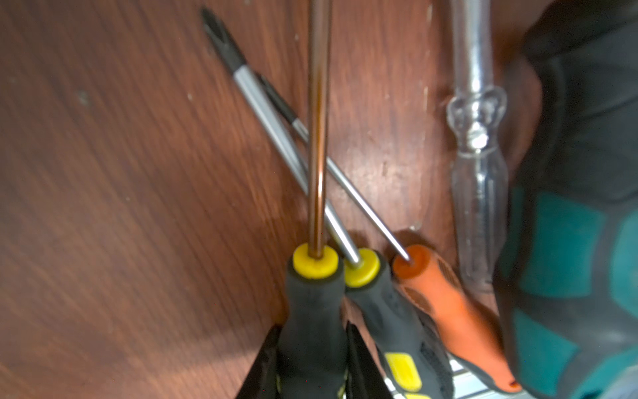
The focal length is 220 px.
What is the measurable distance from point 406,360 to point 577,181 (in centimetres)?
6.8

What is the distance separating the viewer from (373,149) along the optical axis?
0.067 metres

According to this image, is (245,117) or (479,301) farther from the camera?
(479,301)

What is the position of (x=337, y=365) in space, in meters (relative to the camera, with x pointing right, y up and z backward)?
(0.008, -0.049, -0.074)

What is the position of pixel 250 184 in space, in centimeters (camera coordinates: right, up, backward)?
(-1.9, 0.6, -6.6)

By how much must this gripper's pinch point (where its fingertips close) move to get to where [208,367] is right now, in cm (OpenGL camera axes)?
(-4.4, -1.3, -0.1)

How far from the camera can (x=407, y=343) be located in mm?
76

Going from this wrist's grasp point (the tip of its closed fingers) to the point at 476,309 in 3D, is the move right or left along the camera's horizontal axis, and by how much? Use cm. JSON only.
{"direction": "right", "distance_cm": 6.2}

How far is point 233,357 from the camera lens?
95 mm

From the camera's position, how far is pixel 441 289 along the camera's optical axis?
0.079 m

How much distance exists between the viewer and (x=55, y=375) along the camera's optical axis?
84mm

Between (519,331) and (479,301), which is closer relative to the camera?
(519,331)

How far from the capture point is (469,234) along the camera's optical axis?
0.079m

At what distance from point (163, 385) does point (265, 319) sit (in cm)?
5.4

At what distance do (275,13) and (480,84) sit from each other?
0.182 ft

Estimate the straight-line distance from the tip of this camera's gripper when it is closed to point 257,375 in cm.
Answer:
3.2

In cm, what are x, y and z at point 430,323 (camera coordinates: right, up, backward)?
(4.4, -4.2, -8.6)

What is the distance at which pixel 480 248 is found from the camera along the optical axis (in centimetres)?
7.9

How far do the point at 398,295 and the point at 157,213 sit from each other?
79mm

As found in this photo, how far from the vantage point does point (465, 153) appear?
0.223 feet

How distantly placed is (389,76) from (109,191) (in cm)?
8.1

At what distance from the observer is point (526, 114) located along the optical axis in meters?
0.069

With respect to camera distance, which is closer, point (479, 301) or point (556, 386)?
point (556, 386)

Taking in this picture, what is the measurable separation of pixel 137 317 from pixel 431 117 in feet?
0.377
